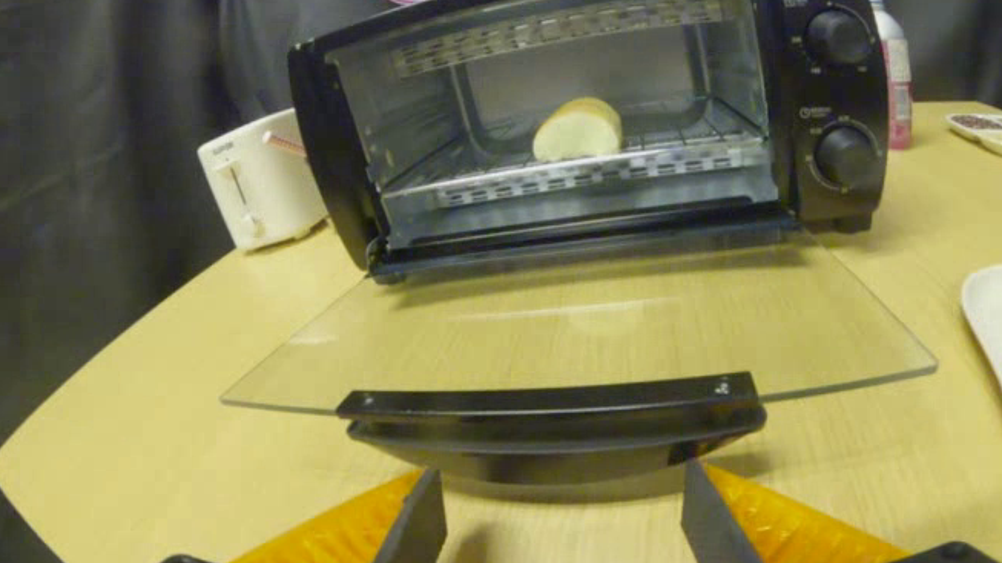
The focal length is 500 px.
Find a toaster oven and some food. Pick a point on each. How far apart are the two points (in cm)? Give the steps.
Toaster oven: pixel (631, 97), depth ≈ 46.4 cm
Food: pixel (577, 132), depth ≈ 27.5 cm
Offset across the image ≈ 12.4 cm
Depth offset = 46.4 - 27.5 = 18.9 cm
Straight-line distance = √(offset across the image² + depth offset²) = √(12.4² + 18.9²) = 22.6 cm
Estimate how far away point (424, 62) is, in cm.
31.7
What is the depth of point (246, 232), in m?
0.489
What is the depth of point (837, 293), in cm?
24.0
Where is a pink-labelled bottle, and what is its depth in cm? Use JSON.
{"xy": [884, 20], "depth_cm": 35.7}
